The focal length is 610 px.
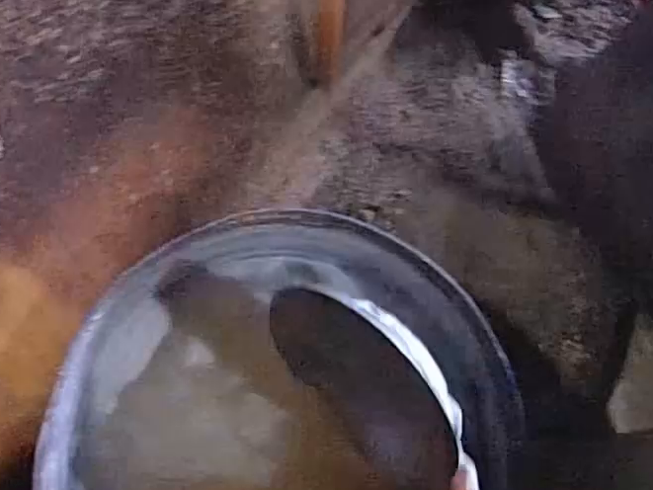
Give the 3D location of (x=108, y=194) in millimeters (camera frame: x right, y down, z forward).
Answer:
(-282, -72, 765)

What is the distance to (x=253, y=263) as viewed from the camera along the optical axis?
0.80 metres

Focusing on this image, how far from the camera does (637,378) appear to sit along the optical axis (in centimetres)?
131.3

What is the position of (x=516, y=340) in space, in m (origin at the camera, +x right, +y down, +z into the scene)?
(0.475, 0.217, 1.446)

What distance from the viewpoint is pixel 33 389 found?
33.00 inches

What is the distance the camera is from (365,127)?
151.9cm

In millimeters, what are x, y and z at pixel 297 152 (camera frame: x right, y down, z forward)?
(-63, -215, 1409)

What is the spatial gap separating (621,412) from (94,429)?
1171 millimetres

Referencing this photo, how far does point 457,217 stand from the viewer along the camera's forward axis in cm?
150.8

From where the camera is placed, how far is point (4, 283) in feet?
2.10

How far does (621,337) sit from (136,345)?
115.2cm

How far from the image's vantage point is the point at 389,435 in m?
0.74

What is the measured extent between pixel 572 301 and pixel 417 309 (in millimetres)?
787

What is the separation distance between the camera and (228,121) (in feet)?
3.28

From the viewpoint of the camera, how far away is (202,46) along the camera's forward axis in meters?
0.77
